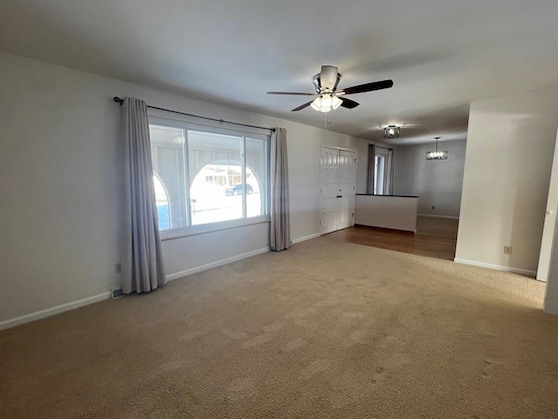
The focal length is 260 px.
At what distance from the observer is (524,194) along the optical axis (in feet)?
12.8

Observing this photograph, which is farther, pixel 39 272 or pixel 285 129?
pixel 285 129

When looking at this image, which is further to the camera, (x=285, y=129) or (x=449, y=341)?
(x=285, y=129)

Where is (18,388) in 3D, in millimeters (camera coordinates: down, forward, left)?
(1198, 1673, 1745)

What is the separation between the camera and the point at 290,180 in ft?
17.8

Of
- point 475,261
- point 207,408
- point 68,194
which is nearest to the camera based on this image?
point 207,408

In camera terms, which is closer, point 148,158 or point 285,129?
point 148,158

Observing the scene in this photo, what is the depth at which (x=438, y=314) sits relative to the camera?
8.90 ft

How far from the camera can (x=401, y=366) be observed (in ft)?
6.41

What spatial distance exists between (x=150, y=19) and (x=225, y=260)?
10.6 ft

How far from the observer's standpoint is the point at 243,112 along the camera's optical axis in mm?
4402

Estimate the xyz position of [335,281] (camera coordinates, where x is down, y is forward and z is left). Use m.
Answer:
(0.97, 3.54, -0.75)

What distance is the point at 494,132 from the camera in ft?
13.3

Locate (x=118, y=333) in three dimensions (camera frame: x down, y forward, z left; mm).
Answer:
(1121, 2311, 1458)

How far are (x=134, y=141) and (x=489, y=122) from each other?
16.1 feet

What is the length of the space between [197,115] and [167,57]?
1.28m

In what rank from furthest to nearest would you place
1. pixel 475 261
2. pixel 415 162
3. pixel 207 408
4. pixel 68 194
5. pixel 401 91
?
pixel 415 162 > pixel 475 261 > pixel 401 91 > pixel 68 194 > pixel 207 408

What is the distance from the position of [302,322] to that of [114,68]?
316 cm

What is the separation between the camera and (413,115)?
4.92 m

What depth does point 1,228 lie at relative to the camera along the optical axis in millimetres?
2319

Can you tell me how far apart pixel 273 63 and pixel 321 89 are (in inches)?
20.9

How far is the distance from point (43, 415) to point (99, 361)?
47 cm

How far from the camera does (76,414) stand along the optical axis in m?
1.50
